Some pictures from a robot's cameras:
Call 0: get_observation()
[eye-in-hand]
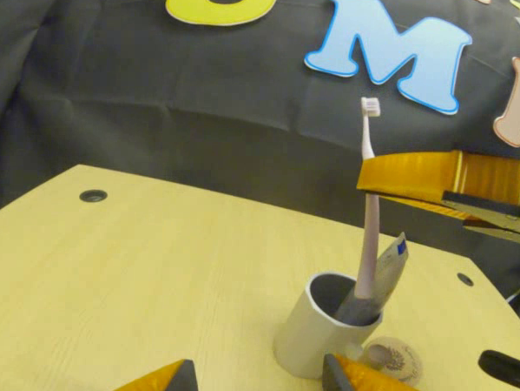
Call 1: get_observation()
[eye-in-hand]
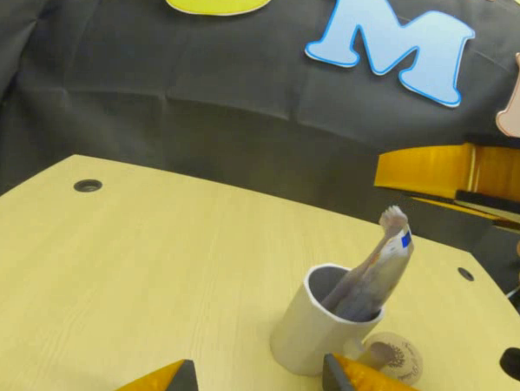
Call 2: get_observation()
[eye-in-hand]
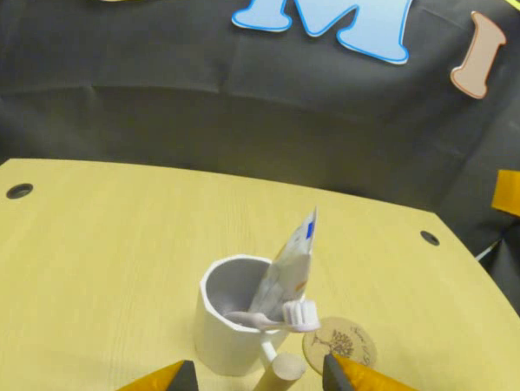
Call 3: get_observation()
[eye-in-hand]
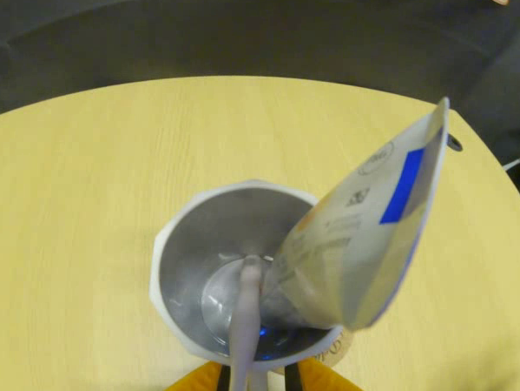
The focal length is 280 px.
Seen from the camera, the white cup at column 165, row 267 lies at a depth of 10.5 cm.
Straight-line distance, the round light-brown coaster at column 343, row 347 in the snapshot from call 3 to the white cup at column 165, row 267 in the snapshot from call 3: 18.8 cm.
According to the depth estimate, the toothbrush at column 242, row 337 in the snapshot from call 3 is 9.7 cm from the camera.
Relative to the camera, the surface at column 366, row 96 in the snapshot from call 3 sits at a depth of 48.5 cm.
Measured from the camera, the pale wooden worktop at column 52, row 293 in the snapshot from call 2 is 24.6 cm away.
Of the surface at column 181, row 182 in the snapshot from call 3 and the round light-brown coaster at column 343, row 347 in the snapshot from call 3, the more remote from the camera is the surface at column 181, row 182 in the snapshot from call 3.
